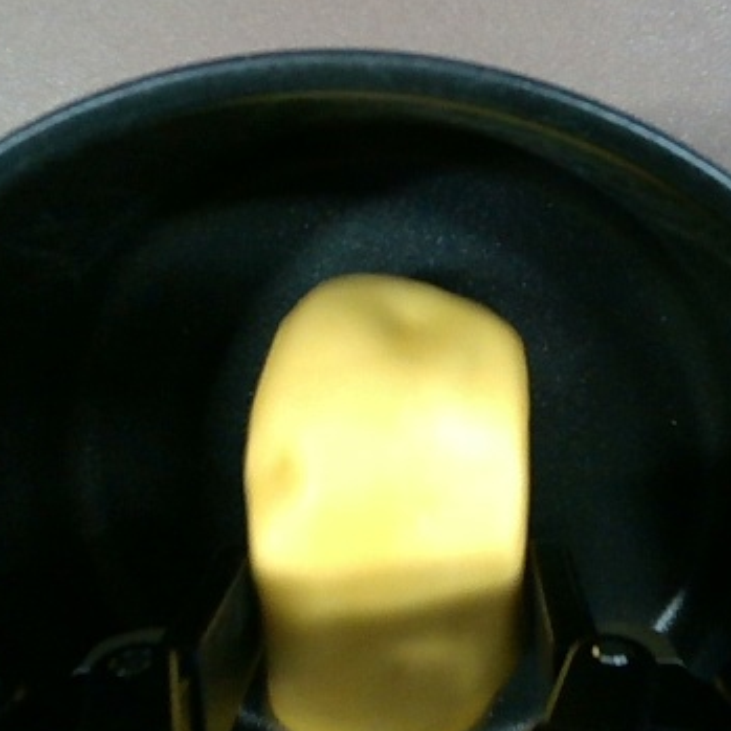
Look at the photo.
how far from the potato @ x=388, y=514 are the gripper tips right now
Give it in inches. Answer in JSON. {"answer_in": 1.5}
